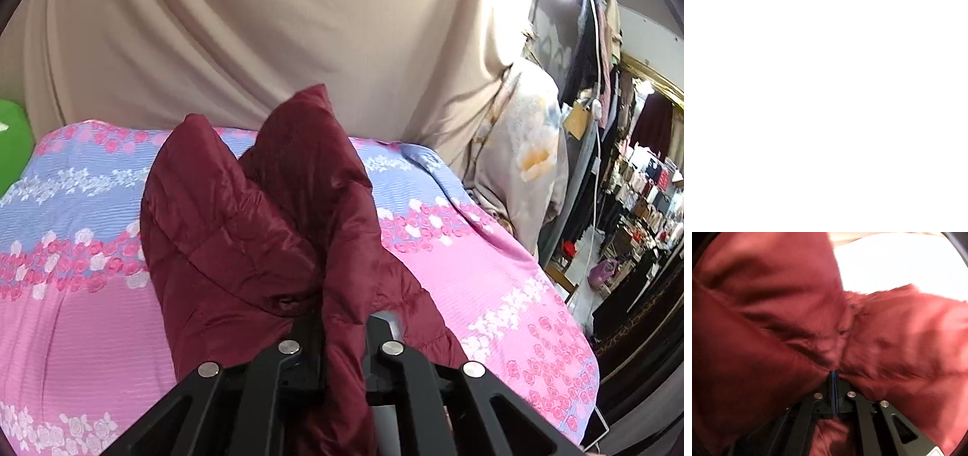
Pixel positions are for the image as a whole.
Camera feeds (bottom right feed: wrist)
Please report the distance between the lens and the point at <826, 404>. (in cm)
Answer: Around 7.3 cm.
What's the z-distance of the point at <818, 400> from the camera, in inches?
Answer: Approximately 2.9 in.
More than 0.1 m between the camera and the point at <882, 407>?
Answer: nope
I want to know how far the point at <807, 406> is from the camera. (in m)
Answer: Roughly 0.066 m.
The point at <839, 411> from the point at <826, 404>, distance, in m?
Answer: Somewhere around 0.012 m.
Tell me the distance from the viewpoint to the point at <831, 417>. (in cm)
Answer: Close to 6.7 cm.
